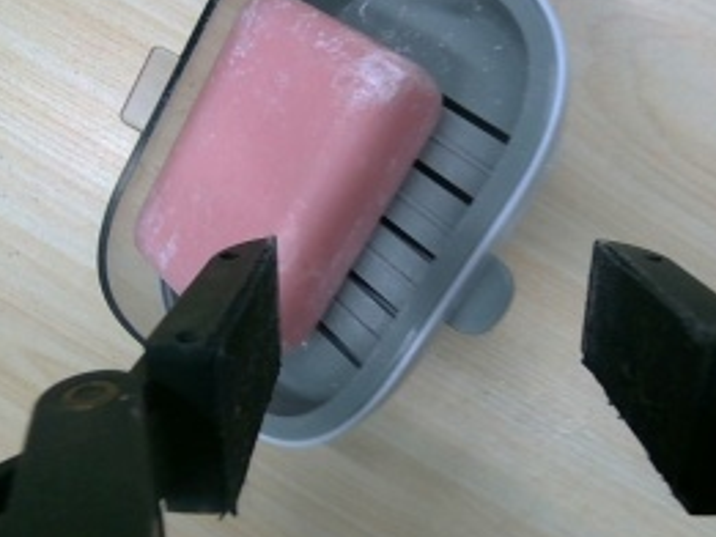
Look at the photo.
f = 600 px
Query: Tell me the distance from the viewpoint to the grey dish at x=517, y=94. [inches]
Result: Maybe 6 inches.
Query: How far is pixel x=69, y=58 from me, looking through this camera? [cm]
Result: I'd say 20 centimeters.
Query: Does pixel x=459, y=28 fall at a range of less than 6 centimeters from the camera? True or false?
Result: false
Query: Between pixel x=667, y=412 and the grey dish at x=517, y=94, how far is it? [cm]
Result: Just about 9 centimeters.
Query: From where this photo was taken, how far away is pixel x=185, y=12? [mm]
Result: Close to 194 millimeters.
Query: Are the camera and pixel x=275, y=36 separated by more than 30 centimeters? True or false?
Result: false
